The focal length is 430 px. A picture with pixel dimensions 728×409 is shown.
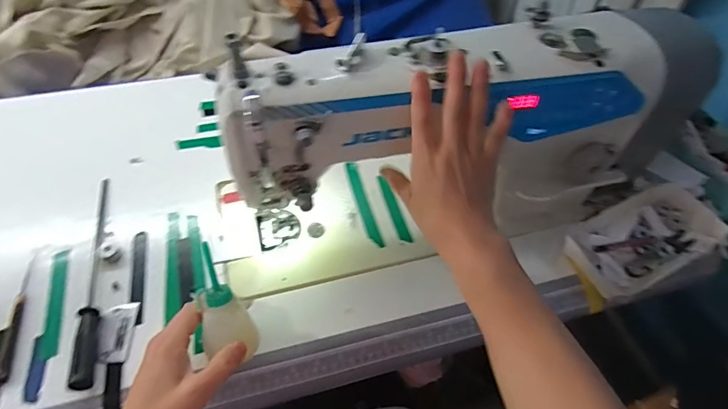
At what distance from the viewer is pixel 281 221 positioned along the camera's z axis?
547 mm

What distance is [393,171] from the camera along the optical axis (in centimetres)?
42.2

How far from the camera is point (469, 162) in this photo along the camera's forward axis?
0.368 metres

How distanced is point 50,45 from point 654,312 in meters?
1.237

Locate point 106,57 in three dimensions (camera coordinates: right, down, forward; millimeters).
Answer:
(-463, -265, 770)

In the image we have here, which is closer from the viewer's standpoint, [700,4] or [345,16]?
[700,4]

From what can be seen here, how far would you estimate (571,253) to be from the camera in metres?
0.513

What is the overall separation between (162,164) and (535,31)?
66.8 centimetres

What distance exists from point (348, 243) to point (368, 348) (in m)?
0.132

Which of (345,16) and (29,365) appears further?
(345,16)

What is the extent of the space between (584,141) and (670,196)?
0.613 feet

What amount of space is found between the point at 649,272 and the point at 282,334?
425mm

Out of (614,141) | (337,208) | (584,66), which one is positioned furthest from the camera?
(337,208)

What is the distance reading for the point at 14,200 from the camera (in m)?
0.671

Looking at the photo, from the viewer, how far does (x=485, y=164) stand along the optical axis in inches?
14.75

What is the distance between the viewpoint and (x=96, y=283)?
0.476 meters

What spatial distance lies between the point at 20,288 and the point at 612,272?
0.669 metres

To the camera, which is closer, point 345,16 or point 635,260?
point 635,260

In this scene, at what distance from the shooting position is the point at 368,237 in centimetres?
53.9

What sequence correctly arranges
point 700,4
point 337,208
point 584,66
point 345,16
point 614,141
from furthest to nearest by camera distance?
point 345,16 → point 700,4 → point 337,208 → point 614,141 → point 584,66

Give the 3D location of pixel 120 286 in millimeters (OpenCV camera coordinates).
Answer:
(-273, 92, 480)

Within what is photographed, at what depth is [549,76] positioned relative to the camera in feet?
1.294

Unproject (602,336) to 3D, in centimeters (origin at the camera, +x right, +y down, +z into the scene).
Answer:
(54.5, 30.2, 97.7)
